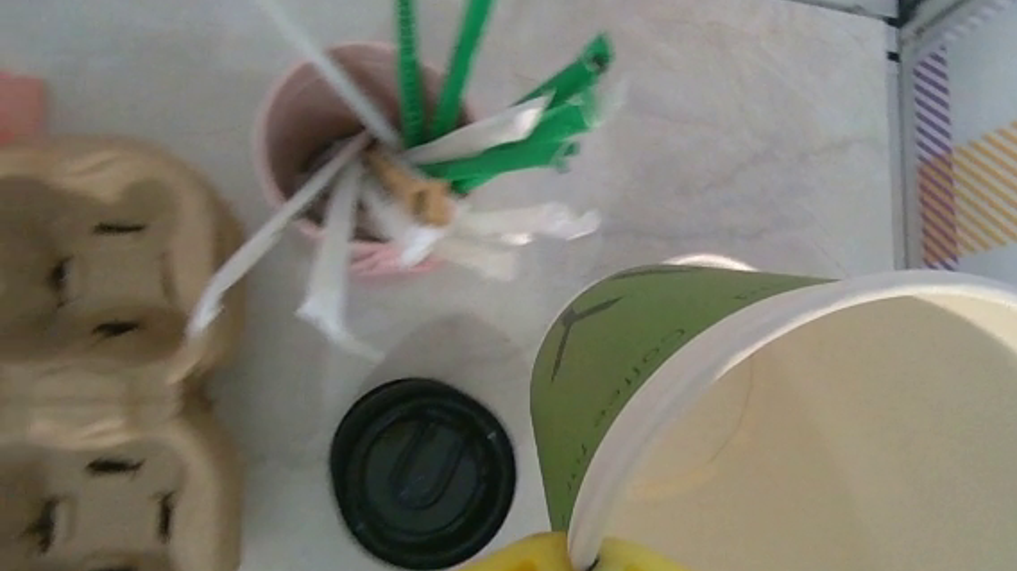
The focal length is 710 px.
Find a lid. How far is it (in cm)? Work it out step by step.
Position in the image: (423, 469)
Edge pixels: (337, 433), (504, 517)
Span in pixels = √((504 − 337)² + (517 − 433)²) = 187 px
Actual span ≈ 9.3 cm
Distance from the camera = focal length × actual span / span in pixels = 710 × 9.3 / 187 = 35.3 cm
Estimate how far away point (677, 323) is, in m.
0.101
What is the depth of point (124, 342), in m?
0.303
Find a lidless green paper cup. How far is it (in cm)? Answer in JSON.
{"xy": [897, 455], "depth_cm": 13.9}
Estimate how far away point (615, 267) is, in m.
0.447
